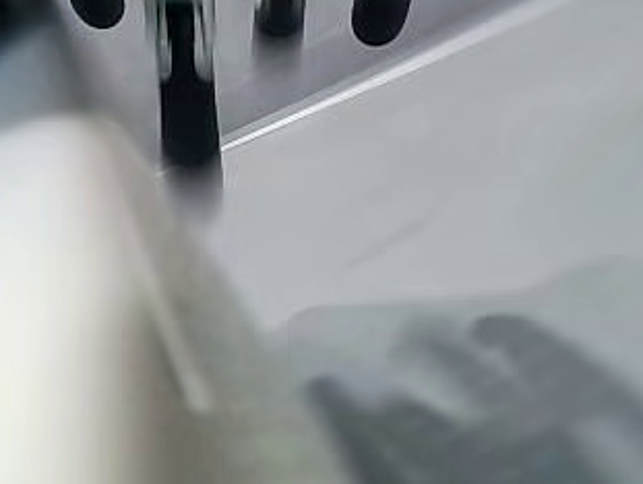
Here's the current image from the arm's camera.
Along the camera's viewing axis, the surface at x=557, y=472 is 6.1 inches out.
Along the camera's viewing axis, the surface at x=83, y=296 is 3.1 inches out.
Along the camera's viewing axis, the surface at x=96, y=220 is 3.1 inches out.
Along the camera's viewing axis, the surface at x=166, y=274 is 5.2 inches out.
